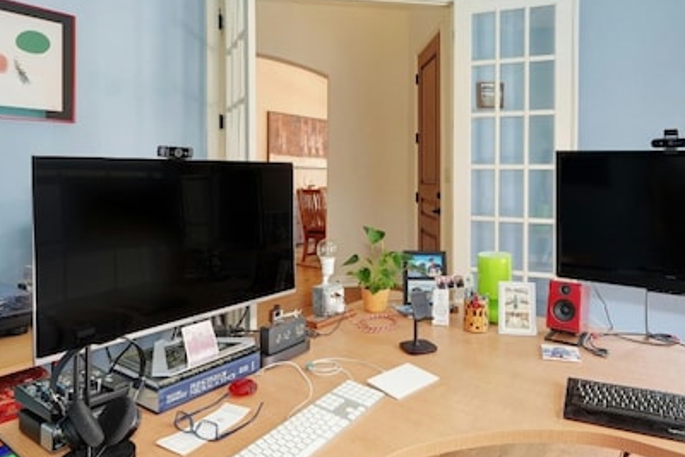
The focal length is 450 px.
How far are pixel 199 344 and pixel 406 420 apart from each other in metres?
0.55

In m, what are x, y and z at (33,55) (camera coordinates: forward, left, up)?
(1.81, 1.15, 0.66)

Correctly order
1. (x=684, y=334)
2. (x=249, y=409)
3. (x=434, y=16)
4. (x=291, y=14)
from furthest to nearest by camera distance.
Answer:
(x=291, y=14) > (x=434, y=16) > (x=684, y=334) > (x=249, y=409)

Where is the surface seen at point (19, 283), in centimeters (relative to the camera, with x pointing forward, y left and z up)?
(183, 114, -18)

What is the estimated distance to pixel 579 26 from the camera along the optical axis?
2.46m

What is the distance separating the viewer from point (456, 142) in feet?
8.79

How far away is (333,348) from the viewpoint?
143cm

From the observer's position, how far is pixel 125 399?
1.02m

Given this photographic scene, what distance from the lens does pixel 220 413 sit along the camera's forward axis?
110cm

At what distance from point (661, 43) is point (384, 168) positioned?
2.72 metres

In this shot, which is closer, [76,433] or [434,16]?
[76,433]

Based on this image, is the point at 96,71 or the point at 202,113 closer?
the point at 96,71

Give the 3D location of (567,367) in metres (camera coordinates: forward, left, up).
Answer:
(1.24, -0.63, -0.38)

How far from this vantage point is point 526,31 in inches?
96.7

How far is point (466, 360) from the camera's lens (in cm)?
131

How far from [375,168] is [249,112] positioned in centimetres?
267

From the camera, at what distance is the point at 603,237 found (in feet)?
4.37

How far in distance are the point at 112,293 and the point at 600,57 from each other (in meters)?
2.69

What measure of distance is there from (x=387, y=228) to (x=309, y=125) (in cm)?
303

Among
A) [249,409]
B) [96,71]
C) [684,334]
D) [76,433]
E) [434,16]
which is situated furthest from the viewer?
[434,16]

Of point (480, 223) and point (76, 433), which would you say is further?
point (480, 223)

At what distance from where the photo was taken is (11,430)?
3.58 ft

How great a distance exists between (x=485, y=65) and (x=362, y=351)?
1.98m
